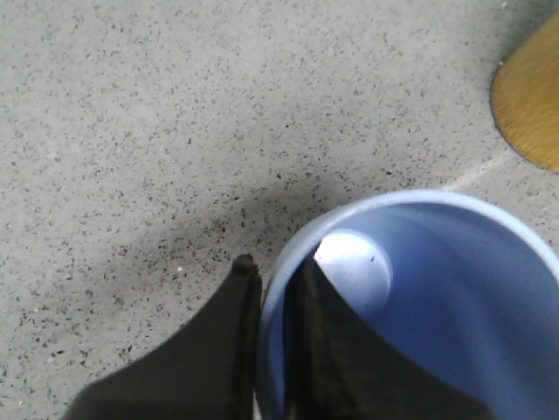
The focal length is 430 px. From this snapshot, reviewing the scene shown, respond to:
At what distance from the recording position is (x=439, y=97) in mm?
250

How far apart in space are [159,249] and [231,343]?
0.159 metres

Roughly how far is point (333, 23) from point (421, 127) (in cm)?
8.2

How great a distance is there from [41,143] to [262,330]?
192mm

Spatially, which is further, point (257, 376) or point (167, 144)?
point (167, 144)

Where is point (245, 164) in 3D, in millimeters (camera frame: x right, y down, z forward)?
(-19, -14, 236)

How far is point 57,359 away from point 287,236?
128 millimetres

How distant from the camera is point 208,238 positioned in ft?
0.743

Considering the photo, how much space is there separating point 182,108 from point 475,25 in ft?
0.598

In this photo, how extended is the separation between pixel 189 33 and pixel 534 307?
0.221 m

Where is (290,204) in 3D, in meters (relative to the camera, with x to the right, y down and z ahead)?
(0.005, 0.007, 0.232)

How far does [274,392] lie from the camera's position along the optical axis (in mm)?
102

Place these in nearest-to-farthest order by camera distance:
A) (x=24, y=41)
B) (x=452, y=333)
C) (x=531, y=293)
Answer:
(x=531, y=293), (x=452, y=333), (x=24, y=41)

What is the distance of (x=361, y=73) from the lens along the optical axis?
251mm

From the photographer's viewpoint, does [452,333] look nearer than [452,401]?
No

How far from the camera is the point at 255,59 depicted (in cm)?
25.1

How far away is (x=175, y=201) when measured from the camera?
23.0 cm

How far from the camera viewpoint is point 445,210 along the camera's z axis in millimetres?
128

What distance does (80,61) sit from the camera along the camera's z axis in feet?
0.809

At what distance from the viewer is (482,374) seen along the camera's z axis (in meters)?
0.132

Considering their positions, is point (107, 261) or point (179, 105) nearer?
point (107, 261)

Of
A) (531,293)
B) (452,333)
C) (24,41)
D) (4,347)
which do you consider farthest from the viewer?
(24,41)

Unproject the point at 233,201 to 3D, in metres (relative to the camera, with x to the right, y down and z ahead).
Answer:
(-0.025, 0.006, 0.231)
